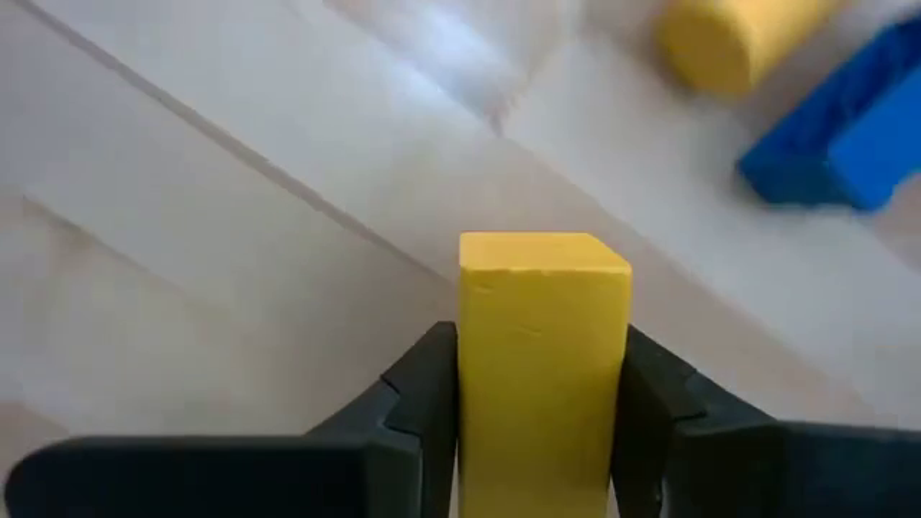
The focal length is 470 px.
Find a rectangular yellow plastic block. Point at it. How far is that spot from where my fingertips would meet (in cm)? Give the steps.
Where the fingertips would meet: at (512, 342), depth ~ 10.9 cm
Rectangular yellow plastic block: at (544, 360), depth ~ 8.1 cm
Ahead = object depth - fingertip depth = 8.1 - 10.9 = -2.8 cm
Right of the fingertips ~ 0.3 cm
Down from the fingertips ~ -0.2 cm
Straight-line distance = sqrt(ahead**2 + right**2 + down**2) = sqrt((-2.8)**2 + 0.3**2 + (-0.2)**2) = 2.8 cm
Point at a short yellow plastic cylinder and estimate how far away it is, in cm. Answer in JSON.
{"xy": [734, 36], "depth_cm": 10.9}
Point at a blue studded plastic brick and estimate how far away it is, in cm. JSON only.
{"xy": [849, 130], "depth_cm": 10.9}
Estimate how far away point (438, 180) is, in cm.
13.4
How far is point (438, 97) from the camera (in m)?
0.130
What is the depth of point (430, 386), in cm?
7.3
